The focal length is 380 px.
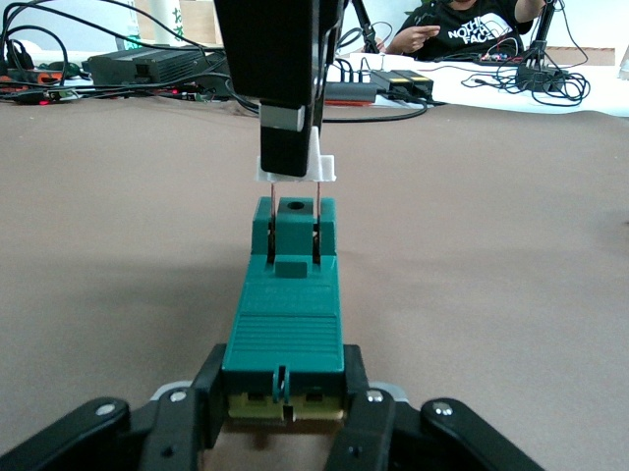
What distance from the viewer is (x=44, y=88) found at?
1.889 ft

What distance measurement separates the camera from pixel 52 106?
551mm

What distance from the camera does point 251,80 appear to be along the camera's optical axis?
0.450 ft

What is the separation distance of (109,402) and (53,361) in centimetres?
8.1

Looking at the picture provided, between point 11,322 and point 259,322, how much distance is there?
135 millimetres

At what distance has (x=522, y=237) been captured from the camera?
10.40 inches

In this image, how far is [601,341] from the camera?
0.600 ft

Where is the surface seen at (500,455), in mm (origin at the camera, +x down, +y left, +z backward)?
(52, -44, -90)

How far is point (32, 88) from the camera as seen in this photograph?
1.943ft

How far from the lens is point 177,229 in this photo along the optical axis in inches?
10.51

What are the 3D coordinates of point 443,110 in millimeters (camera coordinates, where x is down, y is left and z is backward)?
(-196, -191, -573)

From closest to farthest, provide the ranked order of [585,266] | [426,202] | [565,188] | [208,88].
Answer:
[585,266], [426,202], [565,188], [208,88]

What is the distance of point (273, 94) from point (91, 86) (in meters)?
0.61

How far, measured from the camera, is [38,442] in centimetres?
9.4

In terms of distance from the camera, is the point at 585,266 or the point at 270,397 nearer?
the point at 270,397

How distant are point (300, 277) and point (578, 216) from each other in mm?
245

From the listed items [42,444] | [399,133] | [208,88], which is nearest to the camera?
[42,444]

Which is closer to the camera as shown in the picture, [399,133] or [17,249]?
[17,249]

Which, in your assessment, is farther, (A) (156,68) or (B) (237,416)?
(A) (156,68)

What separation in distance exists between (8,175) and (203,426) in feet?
1.15

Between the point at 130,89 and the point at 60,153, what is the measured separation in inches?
9.98

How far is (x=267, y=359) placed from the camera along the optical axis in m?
0.13

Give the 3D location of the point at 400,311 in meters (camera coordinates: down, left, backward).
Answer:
(0.038, -0.043, -0.199)
